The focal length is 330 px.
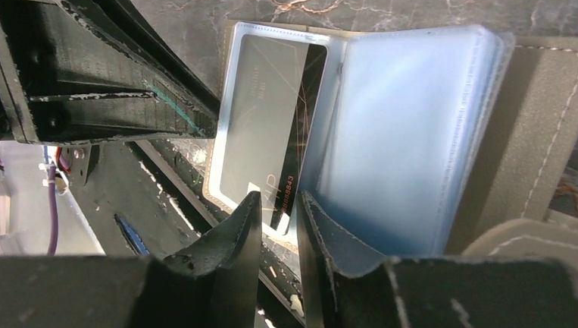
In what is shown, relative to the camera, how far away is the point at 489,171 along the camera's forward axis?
105mm

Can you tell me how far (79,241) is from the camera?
34.8 centimetres

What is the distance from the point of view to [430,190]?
0.337 feet

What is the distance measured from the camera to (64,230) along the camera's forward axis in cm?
37.7

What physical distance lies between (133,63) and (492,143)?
0.143m

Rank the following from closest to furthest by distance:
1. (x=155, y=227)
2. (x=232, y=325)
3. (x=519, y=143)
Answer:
(x=232, y=325)
(x=519, y=143)
(x=155, y=227)

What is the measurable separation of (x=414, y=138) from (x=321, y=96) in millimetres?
44

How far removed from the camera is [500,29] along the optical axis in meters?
0.103

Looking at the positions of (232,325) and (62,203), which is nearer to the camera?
(232,325)

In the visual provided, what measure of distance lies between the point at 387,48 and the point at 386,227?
61 mm

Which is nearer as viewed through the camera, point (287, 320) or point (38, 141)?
point (38, 141)

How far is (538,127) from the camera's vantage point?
9.8 cm

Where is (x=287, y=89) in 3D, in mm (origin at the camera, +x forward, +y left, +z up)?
(143, 1, 32)

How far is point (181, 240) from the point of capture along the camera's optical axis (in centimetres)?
22.8

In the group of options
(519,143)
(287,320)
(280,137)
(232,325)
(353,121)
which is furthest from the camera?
(287,320)

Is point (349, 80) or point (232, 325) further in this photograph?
point (349, 80)

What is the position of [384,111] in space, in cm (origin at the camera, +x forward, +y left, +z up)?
(11.2, -3.2, 1.8)

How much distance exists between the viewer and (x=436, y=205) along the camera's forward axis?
0.334 feet

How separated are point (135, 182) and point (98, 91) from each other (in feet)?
0.438

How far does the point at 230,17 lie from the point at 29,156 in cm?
45.3

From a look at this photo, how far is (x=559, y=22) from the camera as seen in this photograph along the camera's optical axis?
0.094m

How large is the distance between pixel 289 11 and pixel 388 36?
0.203 ft

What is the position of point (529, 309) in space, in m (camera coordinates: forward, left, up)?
(0.031, -0.023, -0.014)
